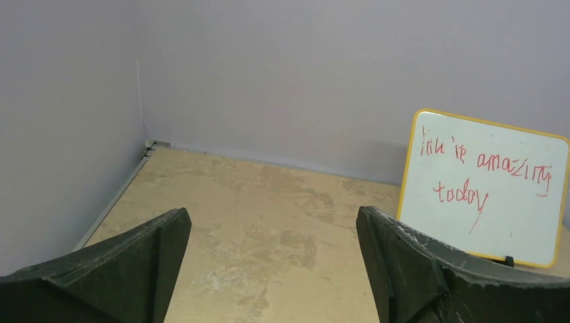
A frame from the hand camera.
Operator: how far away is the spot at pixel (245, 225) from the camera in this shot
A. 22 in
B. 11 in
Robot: A
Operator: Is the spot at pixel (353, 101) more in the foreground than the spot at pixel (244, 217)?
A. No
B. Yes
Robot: A
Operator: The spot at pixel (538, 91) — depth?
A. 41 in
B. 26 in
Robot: B
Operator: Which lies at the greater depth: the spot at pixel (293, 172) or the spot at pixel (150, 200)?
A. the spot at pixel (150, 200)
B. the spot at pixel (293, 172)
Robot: B
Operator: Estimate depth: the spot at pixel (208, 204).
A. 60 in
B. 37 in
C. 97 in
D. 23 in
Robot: D
